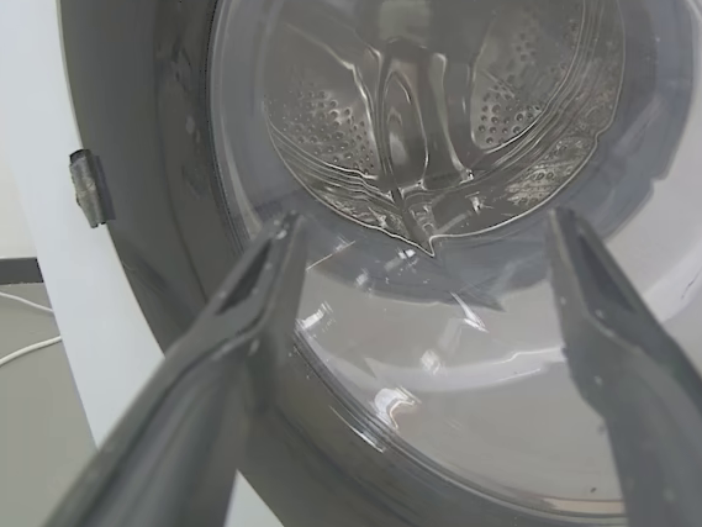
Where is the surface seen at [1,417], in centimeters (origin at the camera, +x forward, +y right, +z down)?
(88.9, -46.1, 20.3)

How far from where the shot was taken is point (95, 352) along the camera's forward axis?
0.496 m

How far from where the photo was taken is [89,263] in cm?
45.1

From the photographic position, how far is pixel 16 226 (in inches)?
43.45

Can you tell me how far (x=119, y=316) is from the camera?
0.478 meters

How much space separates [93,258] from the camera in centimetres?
44.9

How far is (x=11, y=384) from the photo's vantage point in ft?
3.105

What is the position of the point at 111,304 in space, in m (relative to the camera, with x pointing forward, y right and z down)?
(0.471, -0.172, 0.028)

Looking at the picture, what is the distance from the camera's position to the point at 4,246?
113.2 cm

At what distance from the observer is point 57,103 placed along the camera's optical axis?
38.9 centimetres

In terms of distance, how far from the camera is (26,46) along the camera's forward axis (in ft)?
1.212
